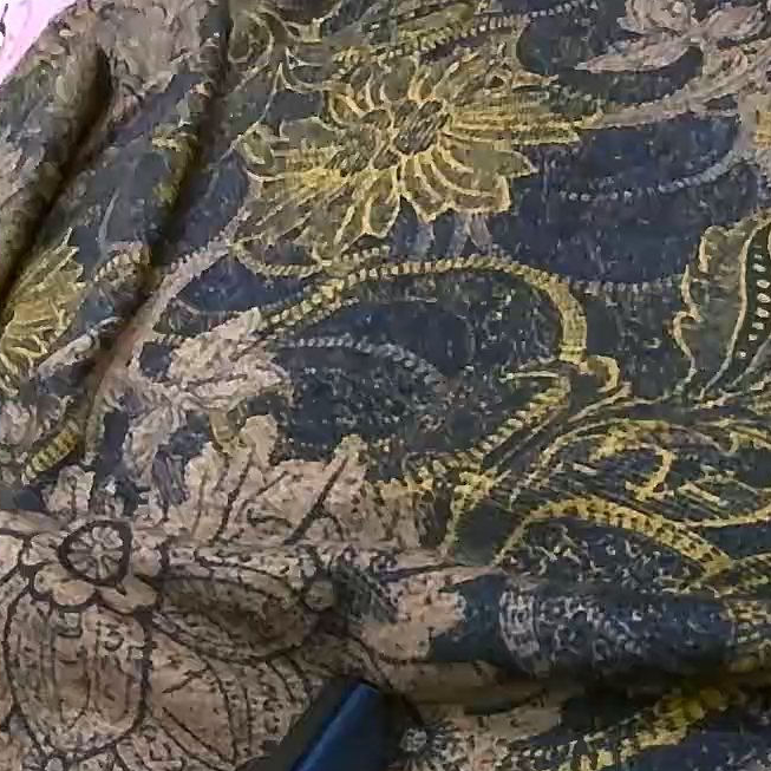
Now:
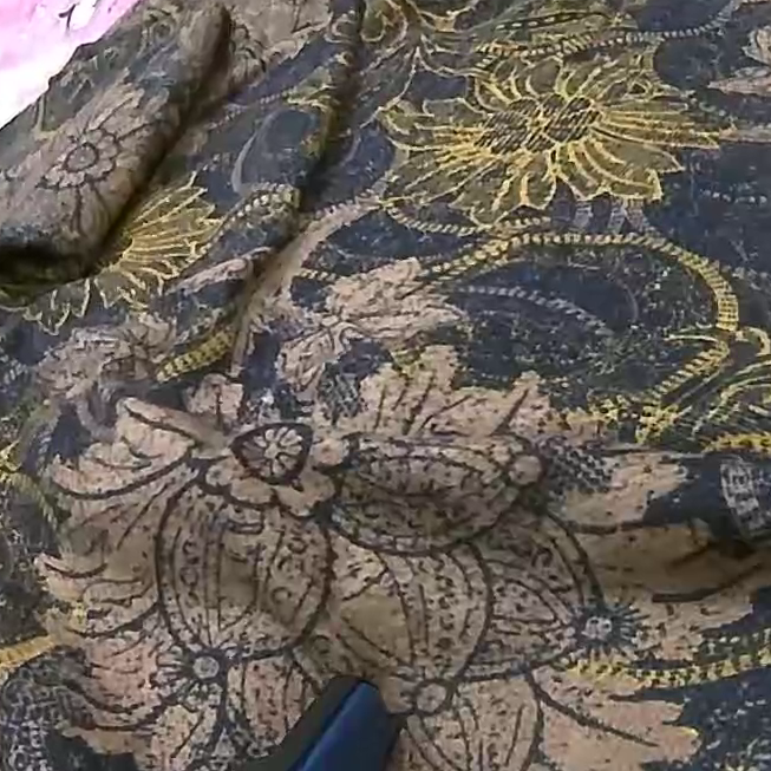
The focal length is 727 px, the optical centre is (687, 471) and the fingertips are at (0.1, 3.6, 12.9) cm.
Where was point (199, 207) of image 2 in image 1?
[70, 270]
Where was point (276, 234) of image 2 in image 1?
[125, 300]
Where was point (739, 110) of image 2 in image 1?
[609, 91]
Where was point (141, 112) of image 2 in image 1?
[18, 175]
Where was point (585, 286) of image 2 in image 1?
[419, 323]
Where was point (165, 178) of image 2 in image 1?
[47, 239]
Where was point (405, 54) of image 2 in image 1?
[268, 73]
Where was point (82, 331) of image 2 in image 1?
out of view
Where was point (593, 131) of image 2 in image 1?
[441, 138]
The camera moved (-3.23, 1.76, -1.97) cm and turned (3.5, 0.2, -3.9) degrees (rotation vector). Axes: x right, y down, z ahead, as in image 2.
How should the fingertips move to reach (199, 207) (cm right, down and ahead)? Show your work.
Same point in image 1: (70, 270)
Lens distortion: too large to triangulate
Depth ≈ 18.0 cm
Right of the camera ≈ -15.4 cm
Down from the camera ≈ -8.3 cm
Offset = (right, down, depth) - fingertips = (-15.4, -8.3, 18.0) - (0.1, 3.6, 12.9) = (-15.5, -11.9, 5.1) cm
Between the fingers? no
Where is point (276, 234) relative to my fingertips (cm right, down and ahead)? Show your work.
Same point in image 1: (125, 300)
Lens distortion: too large to triangulate
Depth ≈ 16.5 cm
Right of the camera ≈ -11.0 cm
Down from the camera ≈ -6.4 cm
Offset = (right, down, depth) - fingertips = (-11.0, -6.4, 16.5) - (0.1, 3.6, 12.9) = (-11.1, -10.0, 3.6) cm
Between the fingers? no
